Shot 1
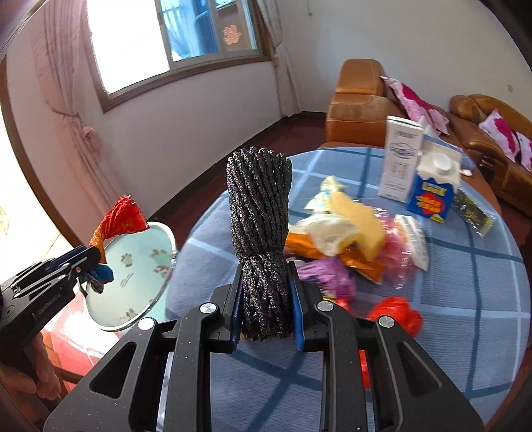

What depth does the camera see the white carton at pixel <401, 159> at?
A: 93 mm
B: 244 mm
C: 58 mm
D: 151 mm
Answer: B
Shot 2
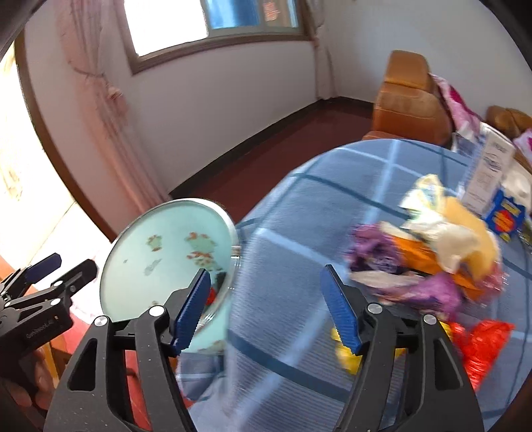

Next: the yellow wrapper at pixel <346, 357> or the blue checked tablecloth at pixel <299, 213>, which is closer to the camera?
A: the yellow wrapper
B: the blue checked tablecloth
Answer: A
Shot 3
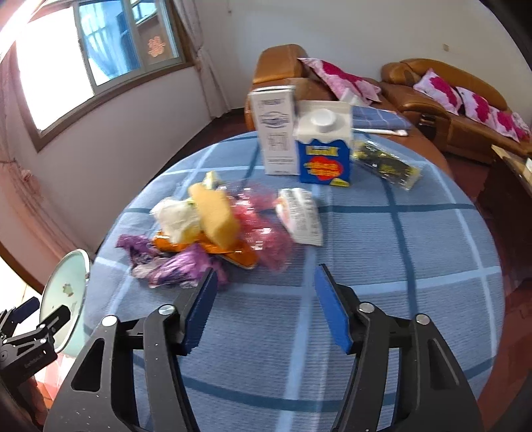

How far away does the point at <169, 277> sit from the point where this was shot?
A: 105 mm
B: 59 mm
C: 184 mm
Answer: C
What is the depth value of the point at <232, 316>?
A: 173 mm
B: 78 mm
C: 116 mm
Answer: A
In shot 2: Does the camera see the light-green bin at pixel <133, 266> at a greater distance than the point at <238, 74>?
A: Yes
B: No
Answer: B
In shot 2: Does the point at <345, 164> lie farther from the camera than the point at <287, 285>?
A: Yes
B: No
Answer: A
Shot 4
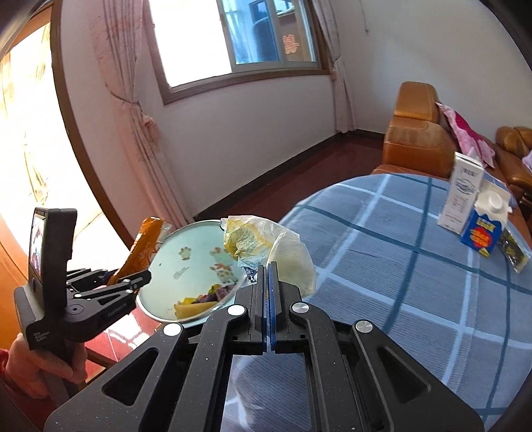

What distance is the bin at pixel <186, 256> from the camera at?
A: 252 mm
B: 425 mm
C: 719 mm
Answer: B
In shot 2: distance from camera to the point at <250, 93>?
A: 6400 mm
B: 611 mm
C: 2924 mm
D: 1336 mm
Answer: D
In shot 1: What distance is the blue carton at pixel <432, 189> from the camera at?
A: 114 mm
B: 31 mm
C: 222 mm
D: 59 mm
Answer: C
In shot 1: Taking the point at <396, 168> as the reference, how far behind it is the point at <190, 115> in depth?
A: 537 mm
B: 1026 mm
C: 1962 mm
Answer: B
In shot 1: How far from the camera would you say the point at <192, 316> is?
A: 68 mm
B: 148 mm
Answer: A
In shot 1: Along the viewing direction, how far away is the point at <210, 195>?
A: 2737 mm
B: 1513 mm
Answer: B
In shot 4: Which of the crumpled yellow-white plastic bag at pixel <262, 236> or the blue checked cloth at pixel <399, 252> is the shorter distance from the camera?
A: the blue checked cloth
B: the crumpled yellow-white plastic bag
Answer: B
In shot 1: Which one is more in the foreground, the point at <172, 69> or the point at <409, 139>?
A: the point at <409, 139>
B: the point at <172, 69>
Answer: A
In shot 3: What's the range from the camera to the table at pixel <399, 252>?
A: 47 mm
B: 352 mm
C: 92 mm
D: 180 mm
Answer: D
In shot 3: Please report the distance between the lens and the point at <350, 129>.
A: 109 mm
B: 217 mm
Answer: B
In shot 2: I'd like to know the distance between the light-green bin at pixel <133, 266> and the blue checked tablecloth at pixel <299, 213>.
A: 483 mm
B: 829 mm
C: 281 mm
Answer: C
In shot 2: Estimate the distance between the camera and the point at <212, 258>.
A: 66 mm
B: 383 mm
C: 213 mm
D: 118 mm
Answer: B
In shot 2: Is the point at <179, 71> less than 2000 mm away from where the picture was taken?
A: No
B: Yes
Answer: B
